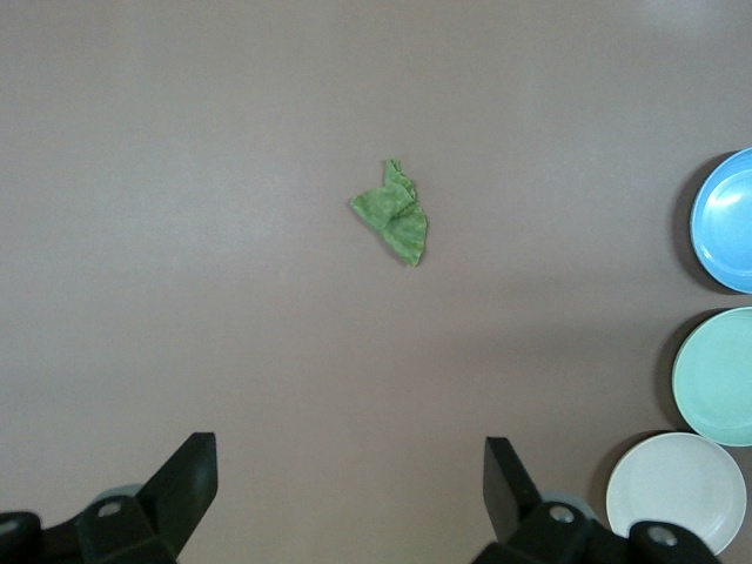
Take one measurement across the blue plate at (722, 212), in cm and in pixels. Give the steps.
Actual size ≈ 15.7 cm
Edge pixels: (721, 165), (721, 282)
Size in pixels = 282 - 165 = 117 px
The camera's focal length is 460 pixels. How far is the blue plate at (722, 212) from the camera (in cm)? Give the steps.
Depth = focal length × actual size / size in pixels = 460 × 15.7 / 117 = 61.7 cm
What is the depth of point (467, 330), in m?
0.636
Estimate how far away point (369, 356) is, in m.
0.638
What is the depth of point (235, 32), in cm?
59.3
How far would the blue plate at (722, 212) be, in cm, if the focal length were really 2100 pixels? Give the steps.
Depth = focal length × actual size / size in pixels = 2100 × 15.7 / 117 = 281.8 cm
